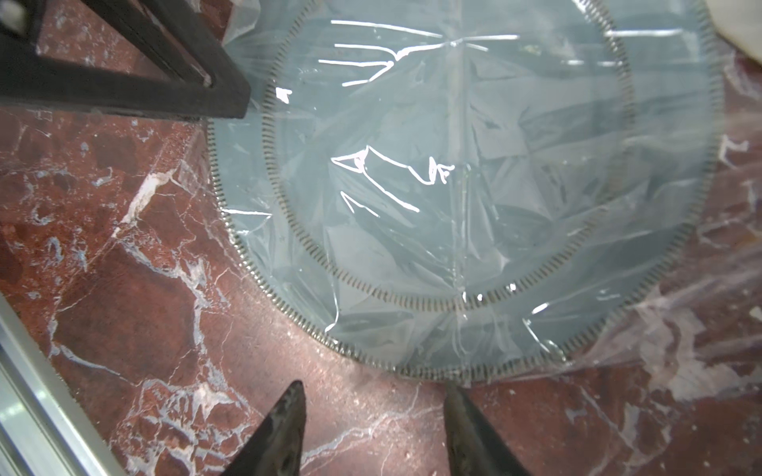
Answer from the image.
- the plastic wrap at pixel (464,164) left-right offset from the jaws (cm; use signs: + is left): -4.1
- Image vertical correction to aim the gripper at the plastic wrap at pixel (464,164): up
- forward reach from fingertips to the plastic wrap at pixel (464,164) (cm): 6.0
